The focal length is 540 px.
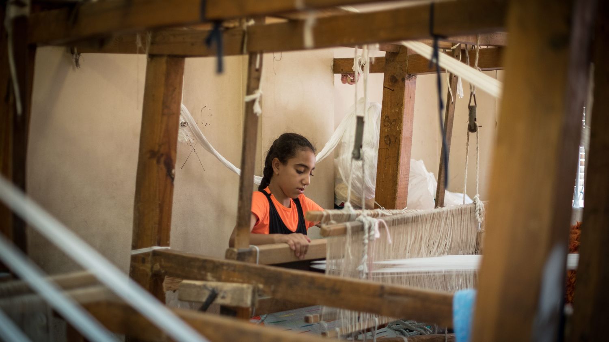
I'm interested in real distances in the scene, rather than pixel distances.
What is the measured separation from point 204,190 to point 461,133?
3389mm

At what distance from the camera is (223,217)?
420cm

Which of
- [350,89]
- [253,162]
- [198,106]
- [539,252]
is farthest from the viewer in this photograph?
[350,89]

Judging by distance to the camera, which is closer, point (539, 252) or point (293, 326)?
point (539, 252)

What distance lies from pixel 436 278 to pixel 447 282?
72 mm

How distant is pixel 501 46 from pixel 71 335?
9.90ft

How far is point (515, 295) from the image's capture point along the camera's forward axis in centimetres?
108

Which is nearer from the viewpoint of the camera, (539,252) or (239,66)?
(539,252)

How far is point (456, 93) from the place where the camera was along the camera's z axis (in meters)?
3.64

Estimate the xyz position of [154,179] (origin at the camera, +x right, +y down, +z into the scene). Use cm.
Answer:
(-65, 4, 235)

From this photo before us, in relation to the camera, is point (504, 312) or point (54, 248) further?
point (54, 248)

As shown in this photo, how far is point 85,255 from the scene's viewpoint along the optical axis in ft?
3.98

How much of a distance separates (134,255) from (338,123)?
3.05m

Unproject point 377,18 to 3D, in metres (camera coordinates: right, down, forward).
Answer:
(0.22, -0.47, 1.66)

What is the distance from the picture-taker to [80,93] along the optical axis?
10.7 ft

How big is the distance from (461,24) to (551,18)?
1.42ft

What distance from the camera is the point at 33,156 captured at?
3.05 metres

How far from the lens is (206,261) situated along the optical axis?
2152mm

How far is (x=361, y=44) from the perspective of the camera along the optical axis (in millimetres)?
1747

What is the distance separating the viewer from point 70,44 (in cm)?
216

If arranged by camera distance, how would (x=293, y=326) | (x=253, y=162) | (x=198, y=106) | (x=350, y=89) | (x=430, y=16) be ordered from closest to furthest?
(x=430, y=16) → (x=253, y=162) → (x=293, y=326) → (x=198, y=106) → (x=350, y=89)

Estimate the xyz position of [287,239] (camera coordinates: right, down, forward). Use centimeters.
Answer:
(-8, 31, 251)

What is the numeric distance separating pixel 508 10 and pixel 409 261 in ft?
4.46
